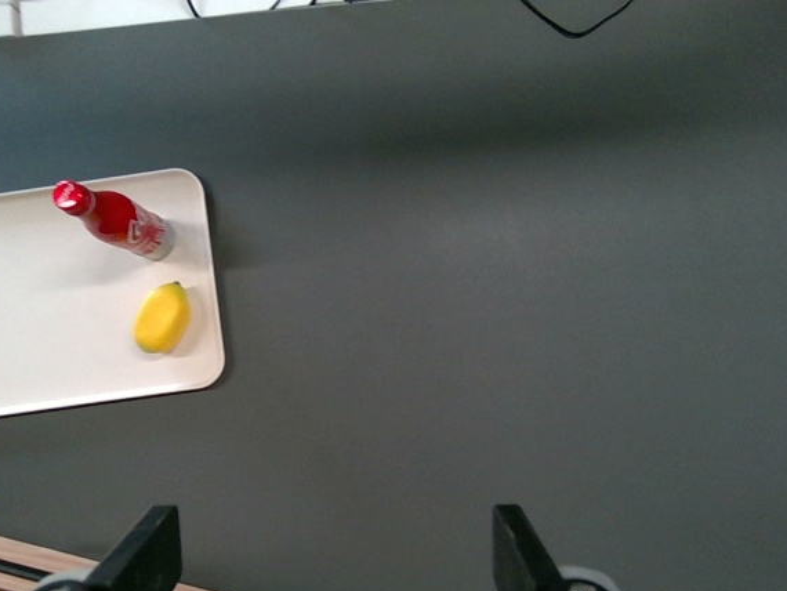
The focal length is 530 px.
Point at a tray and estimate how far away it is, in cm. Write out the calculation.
Pixel: (11, 316)
Edges: (46, 189), (73, 405)
Apparent span = sqrt((73 - 46)**2 + (405 - 189)**2) = 218 px
Actual span ~ 26.8 cm
Distance from the camera = focal length * actual span / apparent span = 530 * 26.8 / 218 = 65.2 cm
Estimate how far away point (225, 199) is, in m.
0.648
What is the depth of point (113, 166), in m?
0.650
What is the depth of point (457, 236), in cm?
64.7
